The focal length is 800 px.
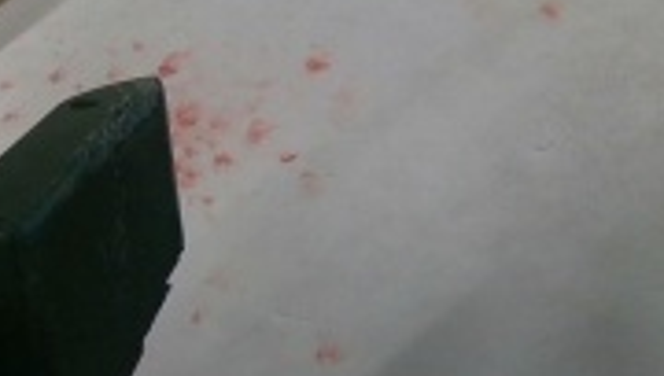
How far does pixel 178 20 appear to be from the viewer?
0.175 metres

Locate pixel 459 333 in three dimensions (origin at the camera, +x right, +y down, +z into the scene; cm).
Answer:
(2.0, 2.2, 12.2)

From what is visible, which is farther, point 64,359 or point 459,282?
point 459,282

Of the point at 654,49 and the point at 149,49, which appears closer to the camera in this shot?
the point at 654,49

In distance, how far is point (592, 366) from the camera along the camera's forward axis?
0.373ft

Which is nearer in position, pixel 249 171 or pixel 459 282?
pixel 459 282

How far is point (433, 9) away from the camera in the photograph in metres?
0.156

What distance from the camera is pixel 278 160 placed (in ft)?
0.488

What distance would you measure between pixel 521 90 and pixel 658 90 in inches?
0.92

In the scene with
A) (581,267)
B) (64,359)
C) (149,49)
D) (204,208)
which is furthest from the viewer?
(149,49)

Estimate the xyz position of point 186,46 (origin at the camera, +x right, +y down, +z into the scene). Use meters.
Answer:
(-0.030, -0.030, 0.170)

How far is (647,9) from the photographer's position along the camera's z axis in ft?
0.462

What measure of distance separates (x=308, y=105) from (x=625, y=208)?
0.062 m

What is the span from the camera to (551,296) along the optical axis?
0.121m

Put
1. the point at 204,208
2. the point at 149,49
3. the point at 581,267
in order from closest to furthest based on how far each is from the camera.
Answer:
the point at 581,267
the point at 204,208
the point at 149,49

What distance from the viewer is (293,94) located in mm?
156

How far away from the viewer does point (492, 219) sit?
130 millimetres

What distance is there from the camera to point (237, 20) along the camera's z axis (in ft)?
0.557

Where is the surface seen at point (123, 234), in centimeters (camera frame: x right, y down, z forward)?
(-2.3, 0.5, 9.3)

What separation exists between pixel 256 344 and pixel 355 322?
0.055 feet

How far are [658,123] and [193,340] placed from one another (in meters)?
0.086

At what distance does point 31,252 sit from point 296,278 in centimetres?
6.6

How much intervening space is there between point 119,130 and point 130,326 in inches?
0.88
